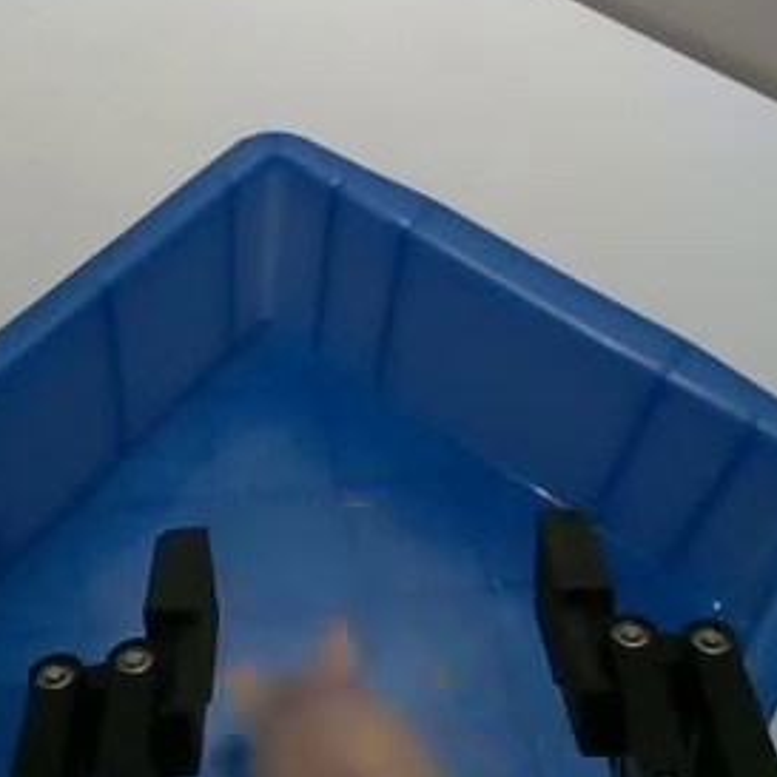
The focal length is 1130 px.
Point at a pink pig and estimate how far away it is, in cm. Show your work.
Position in the image: (325, 735)
Edge pixels: (258, 764), (388, 705)
Apparent size = sqrt((388 - 258)^2 + (764 - 705)^2) = 143 px
Physical size ≈ 3.5 cm
Depth = focal length * physical size / apparent size = 1130 * 3.5 / 143 = 27.7 cm
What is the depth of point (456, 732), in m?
0.28
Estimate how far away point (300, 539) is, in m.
0.31
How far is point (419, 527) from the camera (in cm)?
31.3
